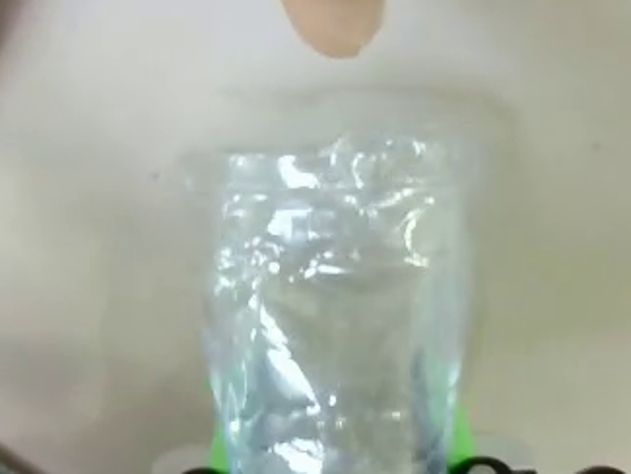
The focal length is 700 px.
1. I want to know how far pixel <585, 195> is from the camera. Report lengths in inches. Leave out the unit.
6.2
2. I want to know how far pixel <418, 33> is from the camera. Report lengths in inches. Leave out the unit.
5.8
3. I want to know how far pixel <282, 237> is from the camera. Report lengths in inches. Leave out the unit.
5.8
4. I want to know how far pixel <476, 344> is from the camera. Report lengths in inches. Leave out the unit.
6.9
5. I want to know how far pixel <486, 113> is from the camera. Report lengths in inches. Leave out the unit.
6.0
